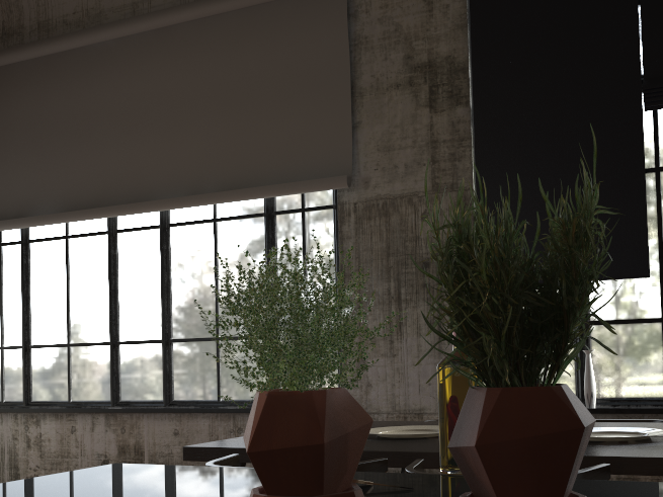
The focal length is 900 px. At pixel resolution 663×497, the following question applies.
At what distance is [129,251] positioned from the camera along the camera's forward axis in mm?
8342

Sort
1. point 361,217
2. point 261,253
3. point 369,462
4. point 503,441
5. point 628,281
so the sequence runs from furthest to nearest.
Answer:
1. point 261,253
2. point 361,217
3. point 628,281
4. point 369,462
5. point 503,441

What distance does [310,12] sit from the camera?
745 cm

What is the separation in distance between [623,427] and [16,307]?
6.52 metres

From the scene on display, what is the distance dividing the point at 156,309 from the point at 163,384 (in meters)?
0.68

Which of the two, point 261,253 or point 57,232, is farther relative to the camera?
point 57,232

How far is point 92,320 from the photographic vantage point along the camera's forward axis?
8.48 m

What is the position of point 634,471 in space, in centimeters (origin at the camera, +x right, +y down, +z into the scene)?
(114, 84, 329)

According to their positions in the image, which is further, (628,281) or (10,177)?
(10,177)

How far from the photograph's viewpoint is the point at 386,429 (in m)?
4.69

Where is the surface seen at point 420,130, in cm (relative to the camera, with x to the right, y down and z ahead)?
(68, -90, 695)

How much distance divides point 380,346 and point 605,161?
2161 millimetres

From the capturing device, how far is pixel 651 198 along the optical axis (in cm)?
618

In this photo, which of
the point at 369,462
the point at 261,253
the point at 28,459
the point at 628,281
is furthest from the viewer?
the point at 28,459

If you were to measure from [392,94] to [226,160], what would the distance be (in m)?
1.58

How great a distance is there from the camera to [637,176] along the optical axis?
6161 millimetres

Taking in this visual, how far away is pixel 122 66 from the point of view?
27.4 ft

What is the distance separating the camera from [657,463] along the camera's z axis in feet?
10.7

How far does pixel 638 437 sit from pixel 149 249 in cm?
536

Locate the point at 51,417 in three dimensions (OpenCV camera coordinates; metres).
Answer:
(-2.66, 1.60, 8.49)

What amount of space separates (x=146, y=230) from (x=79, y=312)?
1086mm

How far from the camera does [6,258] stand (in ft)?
29.8
